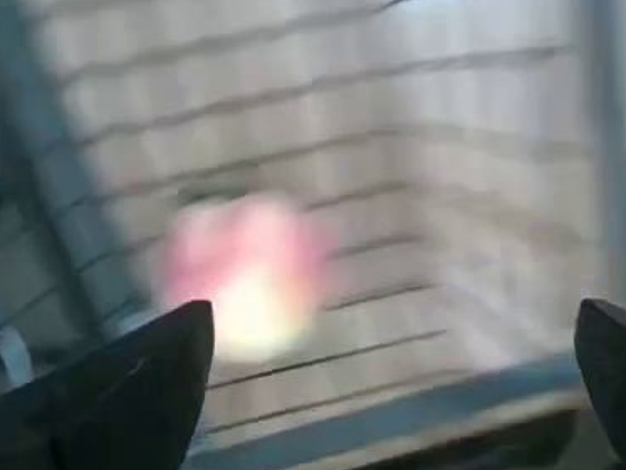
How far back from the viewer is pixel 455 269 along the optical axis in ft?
0.96

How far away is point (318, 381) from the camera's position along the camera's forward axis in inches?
11.93

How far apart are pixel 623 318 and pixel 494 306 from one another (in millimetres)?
217

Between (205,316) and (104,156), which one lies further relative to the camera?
(104,156)

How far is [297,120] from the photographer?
0.864ft

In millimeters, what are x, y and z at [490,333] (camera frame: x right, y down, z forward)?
(101, 56, 304)

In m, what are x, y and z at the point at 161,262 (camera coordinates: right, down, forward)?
(-0.076, 0.014, 0.279)

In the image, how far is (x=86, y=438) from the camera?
0.213 ft

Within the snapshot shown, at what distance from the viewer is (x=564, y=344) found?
0.31 m

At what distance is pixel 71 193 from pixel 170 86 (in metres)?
0.07

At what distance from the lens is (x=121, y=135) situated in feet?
0.85

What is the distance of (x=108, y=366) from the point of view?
3.00 inches

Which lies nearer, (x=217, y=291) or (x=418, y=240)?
(x=217, y=291)

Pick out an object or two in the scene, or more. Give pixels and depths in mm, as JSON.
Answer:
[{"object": "blurred pink-yellow fruit", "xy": [242, 282], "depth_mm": 217}]

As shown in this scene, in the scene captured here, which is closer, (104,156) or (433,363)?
(104,156)

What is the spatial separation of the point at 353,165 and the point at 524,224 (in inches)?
3.92

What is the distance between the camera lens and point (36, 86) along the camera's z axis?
0.25m

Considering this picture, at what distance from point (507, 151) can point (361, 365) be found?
13.9cm
